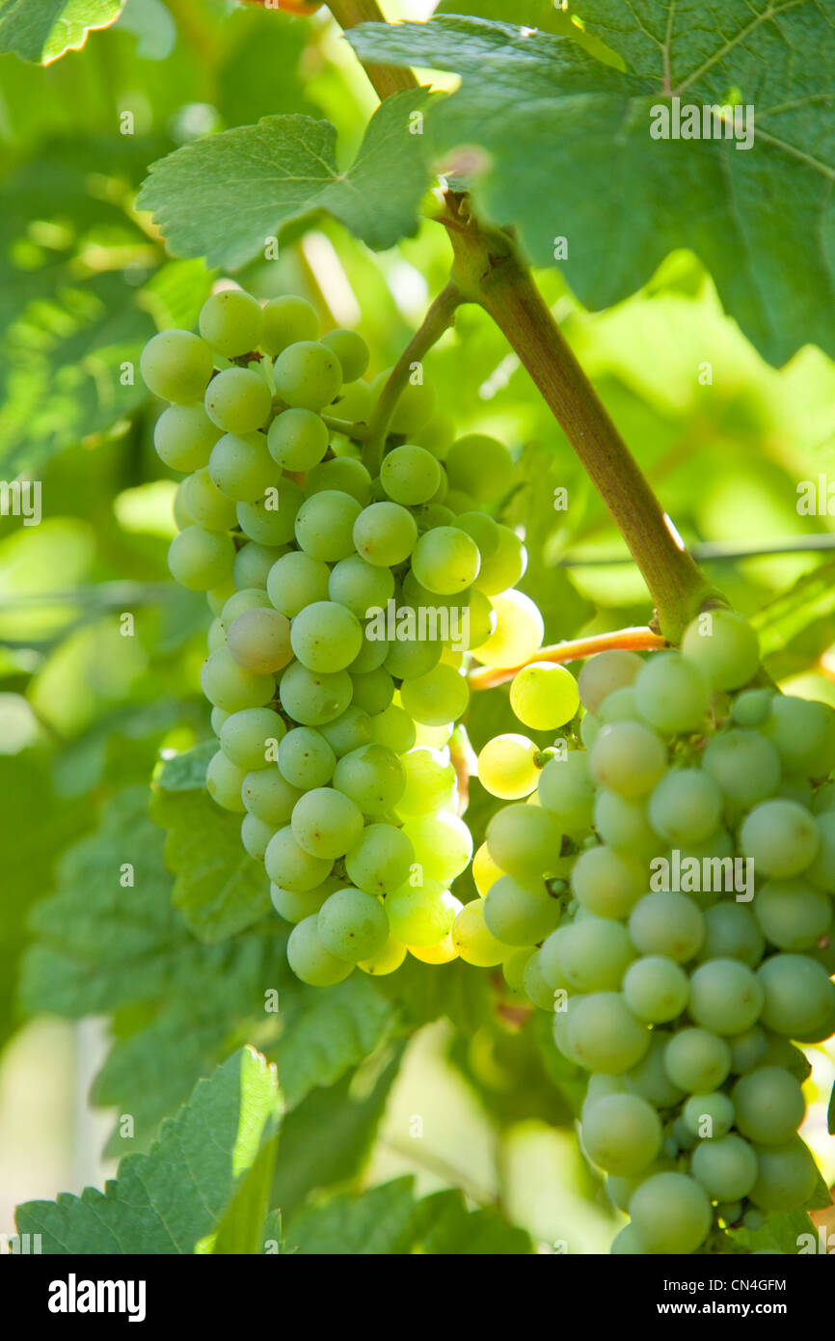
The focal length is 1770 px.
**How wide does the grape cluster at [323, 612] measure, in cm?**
I'd put it at 6 cm.

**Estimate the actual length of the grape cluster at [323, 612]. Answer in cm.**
Roughly 13 cm.

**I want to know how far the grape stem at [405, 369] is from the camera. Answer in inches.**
14 in, roughly.

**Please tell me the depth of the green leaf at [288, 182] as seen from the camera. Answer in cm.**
About 34 cm.

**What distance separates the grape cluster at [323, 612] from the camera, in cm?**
It's roughly 33 cm from the lens.

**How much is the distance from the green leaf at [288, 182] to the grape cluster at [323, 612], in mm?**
Approximately 82 mm.

